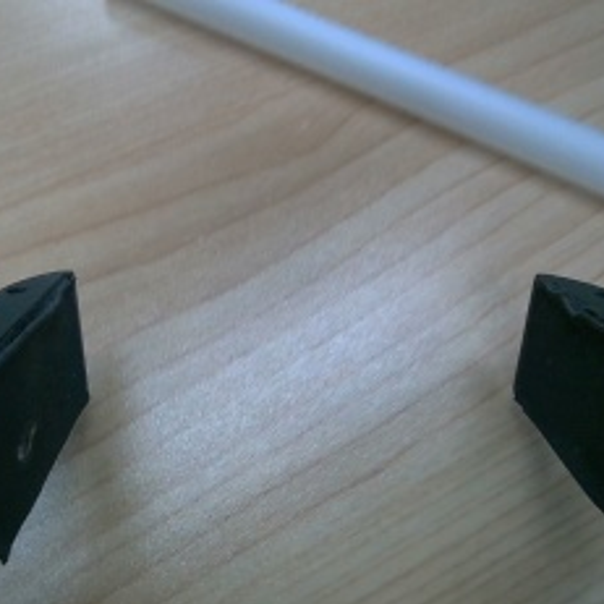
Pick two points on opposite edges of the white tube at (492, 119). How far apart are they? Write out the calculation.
True span ≈ 1.3 cm
Opposite edges: (482, 144), (503, 93)
Span in pixels = √((503 − 482)² + (144 − 93)²) = 55 px
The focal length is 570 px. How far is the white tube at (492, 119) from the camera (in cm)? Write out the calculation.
Depth = focal length × true span ÷ span in pixels = 570 × 1.3 ÷ 55 = 13.5 cm
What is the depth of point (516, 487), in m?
0.100
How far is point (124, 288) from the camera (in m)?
0.117
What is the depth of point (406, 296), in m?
0.116
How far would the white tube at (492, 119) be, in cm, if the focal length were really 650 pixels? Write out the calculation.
Depth = focal length × true span ÷ span in pixels = 650 × 1.3 ÷ 55 = 15.4 cm
